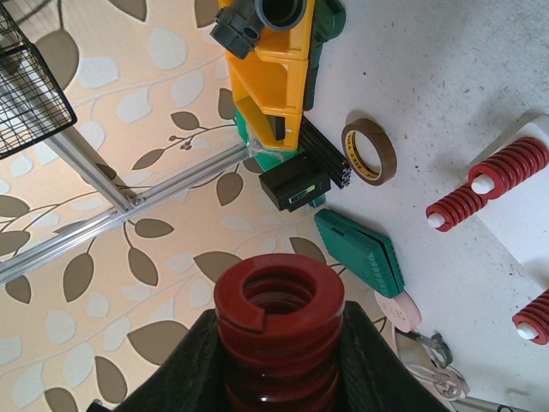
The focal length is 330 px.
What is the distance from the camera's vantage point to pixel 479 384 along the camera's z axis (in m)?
0.542

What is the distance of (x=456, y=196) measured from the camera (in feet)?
1.051

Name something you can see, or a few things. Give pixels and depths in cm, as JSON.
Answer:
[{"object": "bins", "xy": [274, 61], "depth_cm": 48.3}]

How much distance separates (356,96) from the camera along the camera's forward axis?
1.503 ft

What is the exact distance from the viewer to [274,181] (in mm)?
653

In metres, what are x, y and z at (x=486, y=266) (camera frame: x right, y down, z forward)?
(0.255, 0.073, 0.391)

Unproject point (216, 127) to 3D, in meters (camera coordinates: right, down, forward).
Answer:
(-0.129, -0.180, 0.778)

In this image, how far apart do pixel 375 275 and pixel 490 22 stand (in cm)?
43.4

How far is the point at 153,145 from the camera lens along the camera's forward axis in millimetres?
714

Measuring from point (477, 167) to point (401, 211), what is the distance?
255mm

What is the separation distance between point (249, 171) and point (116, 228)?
14.41 inches

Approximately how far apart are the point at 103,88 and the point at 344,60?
1.265 feet

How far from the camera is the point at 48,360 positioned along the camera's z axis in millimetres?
723

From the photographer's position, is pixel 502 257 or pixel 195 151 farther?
pixel 195 151

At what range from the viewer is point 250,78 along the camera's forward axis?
597 mm

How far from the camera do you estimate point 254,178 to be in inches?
34.63

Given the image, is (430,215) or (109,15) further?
(109,15)

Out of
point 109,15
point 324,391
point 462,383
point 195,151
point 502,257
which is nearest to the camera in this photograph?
point 324,391
